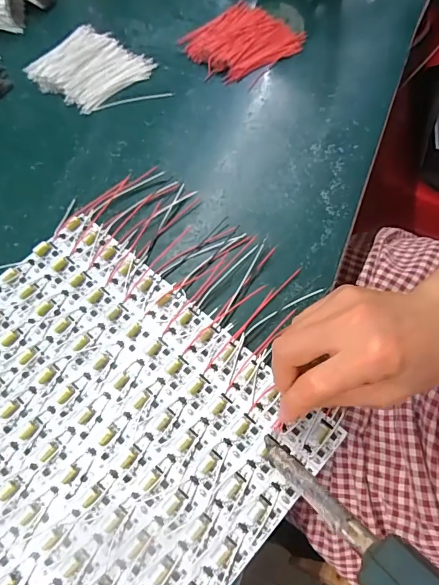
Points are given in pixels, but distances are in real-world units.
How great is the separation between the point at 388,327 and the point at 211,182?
8.79 inches

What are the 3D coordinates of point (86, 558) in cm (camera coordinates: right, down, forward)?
(-8.8, 17.6, 24.4)

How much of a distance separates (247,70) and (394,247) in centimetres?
24.2

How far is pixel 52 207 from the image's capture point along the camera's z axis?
37.7cm

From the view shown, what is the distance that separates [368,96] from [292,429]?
1.114 ft

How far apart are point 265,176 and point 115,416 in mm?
250

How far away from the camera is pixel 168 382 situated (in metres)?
0.30

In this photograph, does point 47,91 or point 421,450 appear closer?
point 421,450

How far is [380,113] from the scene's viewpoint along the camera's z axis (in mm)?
413

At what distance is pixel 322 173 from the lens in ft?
1.27

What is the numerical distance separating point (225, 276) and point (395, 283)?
173mm

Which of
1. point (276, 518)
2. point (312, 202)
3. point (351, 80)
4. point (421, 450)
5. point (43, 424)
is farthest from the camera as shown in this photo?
point (351, 80)

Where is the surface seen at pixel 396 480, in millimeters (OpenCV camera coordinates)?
(158, 168, 339)

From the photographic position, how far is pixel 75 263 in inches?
13.68

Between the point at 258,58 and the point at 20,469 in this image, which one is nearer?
the point at 20,469

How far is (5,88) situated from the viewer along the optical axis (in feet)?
1.46

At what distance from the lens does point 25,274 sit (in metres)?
0.34

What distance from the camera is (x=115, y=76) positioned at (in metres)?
0.45

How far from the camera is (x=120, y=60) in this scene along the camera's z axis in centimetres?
45.6

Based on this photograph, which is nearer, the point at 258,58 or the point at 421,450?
the point at 421,450

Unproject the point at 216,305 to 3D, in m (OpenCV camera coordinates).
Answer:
(-0.002, 0.012, 0.330)

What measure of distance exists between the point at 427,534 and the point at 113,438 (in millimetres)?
263

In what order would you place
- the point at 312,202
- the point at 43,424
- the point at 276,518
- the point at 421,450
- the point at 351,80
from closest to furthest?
the point at 276,518
the point at 43,424
the point at 421,450
the point at 312,202
the point at 351,80
